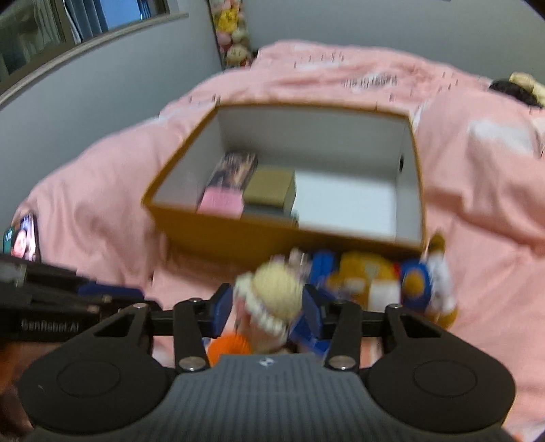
Operator: Measure the straight-line distance from the blue-and-yellow plush toy seen at [371, 282] to pixel [323, 211]. Report lengths in cm. Digits only.
Robot: 19.9
Operator: How far from the camera would you say pixel [192, 235] is, in cm? Digits only.
Robot: 29.5
Operator: I'd like the distance from the camera to pixel [236, 207]. Report lengths in cm. Digits only.
Robot: 36.6
